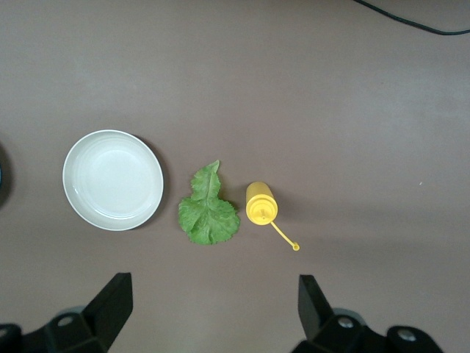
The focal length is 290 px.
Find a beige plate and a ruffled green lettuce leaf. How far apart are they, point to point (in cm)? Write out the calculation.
Beige plate: pixel (113, 180), depth ≈ 56.8 cm
Ruffled green lettuce leaf: pixel (208, 209), depth ≈ 56.1 cm
Gap across the image ≈ 20.0 cm
Depth gap = 56.8 - 56.1 = 0.7 cm
Total distance = √(gap across the image² + depth gap²) = √(20.0² + 0.7²) = 20.0 cm
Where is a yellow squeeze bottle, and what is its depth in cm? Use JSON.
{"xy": [261, 204], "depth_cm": 41.8}
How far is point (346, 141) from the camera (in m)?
0.544
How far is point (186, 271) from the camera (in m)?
0.598
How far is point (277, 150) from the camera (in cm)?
55.2
